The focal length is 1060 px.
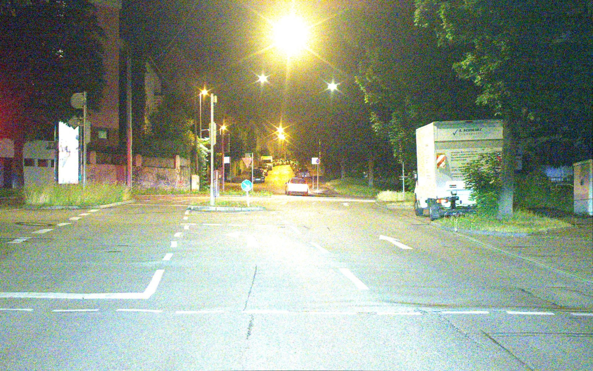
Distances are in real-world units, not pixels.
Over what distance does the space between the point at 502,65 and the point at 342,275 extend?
487 inches

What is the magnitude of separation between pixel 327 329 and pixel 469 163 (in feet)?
71.0

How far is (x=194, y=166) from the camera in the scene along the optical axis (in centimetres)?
7437

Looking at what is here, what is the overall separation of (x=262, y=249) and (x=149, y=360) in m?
11.8

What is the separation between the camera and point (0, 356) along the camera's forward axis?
8764 millimetres

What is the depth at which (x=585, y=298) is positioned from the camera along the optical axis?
13.4 metres

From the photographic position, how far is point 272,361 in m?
8.53

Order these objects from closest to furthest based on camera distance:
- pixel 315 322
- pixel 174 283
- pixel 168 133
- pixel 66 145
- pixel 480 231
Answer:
pixel 315 322
pixel 174 283
pixel 480 231
pixel 66 145
pixel 168 133

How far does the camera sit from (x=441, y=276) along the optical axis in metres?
15.9

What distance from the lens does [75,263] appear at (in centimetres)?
1706

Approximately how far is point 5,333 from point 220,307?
2784 mm

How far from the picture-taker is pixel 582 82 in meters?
27.0

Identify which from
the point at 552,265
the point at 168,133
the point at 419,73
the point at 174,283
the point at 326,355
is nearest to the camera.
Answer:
the point at 326,355

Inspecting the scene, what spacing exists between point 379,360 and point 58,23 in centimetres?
4384

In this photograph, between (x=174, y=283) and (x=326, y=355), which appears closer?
(x=326, y=355)

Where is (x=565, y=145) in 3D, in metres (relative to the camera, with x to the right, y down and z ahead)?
(13.93, -1.85, 54.36)

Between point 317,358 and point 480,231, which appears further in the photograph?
point 480,231

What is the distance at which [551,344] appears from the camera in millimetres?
9518

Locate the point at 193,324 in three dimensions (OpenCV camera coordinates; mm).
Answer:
(-1020, 1435, 10689)

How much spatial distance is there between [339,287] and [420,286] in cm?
117

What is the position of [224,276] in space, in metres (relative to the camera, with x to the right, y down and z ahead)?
(-1.03, 1.37, 15.53)

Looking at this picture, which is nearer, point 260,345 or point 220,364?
point 220,364

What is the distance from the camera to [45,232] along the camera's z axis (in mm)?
24471
